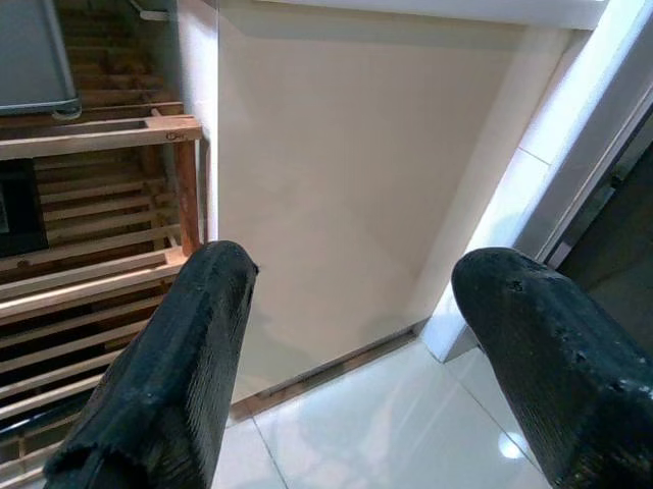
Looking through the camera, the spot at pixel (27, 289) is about 462 mm away.
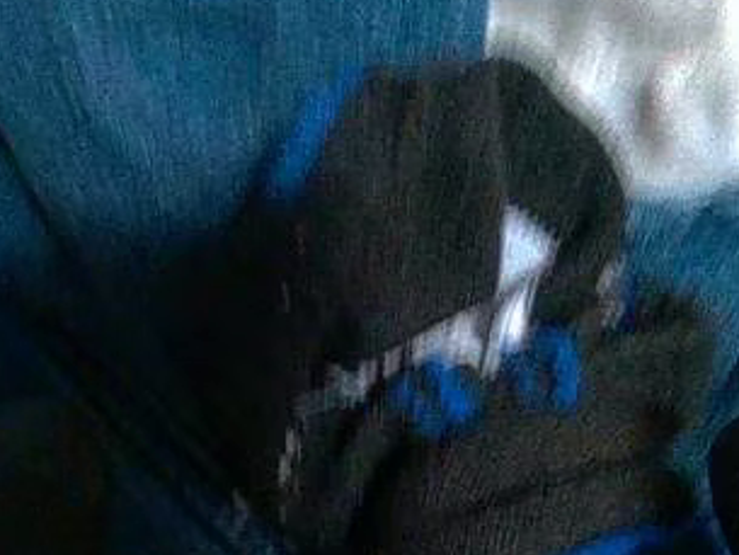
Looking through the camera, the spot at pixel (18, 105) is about 127 mm away.
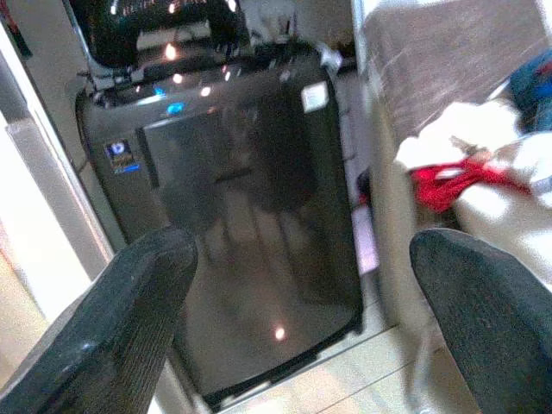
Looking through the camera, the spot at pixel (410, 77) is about 492 mm away.
